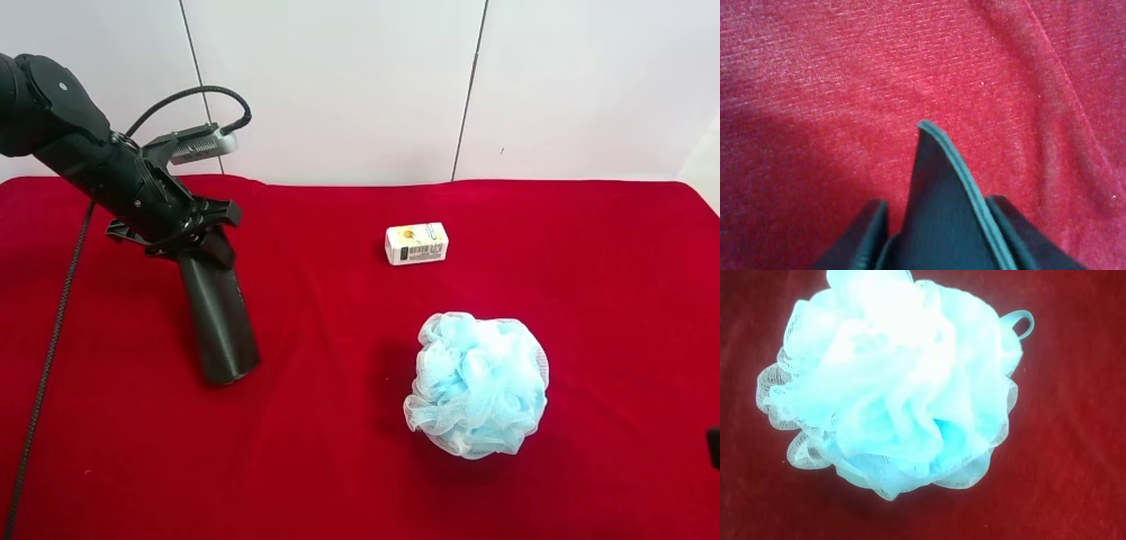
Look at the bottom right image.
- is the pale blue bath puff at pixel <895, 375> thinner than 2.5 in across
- no
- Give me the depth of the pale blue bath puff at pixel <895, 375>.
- approximately 26.8 cm
